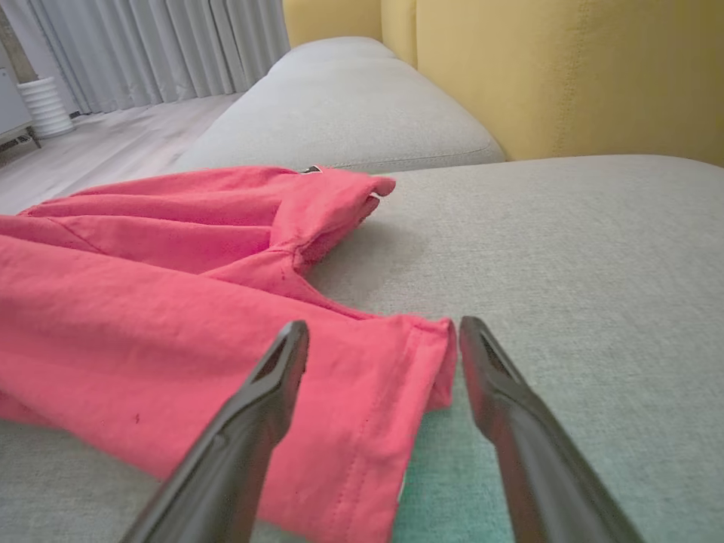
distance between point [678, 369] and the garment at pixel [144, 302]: 23 cm
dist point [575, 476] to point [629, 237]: 24 cm
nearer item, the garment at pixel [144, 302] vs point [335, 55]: the garment at pixel [144, 302]
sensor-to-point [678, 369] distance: 15 cm
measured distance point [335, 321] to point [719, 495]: 16 cm
